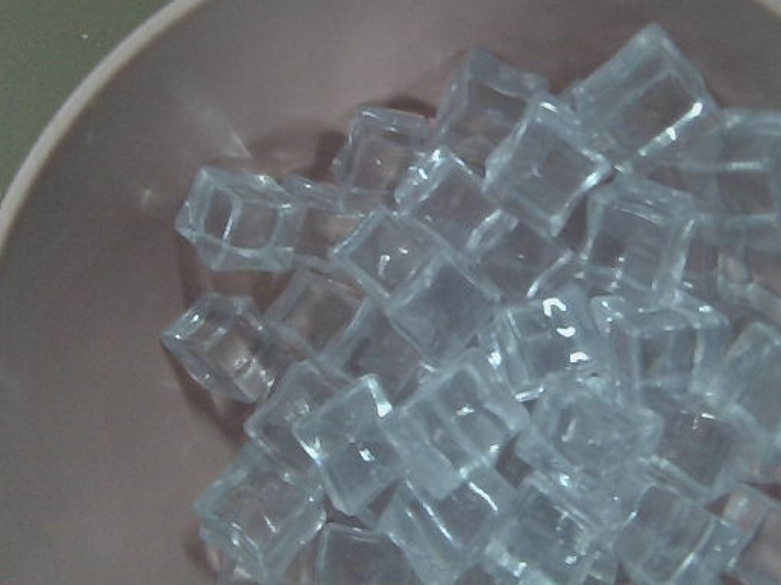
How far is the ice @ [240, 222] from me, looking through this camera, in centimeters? 17.3 cm
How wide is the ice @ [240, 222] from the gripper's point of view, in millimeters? 29 mm
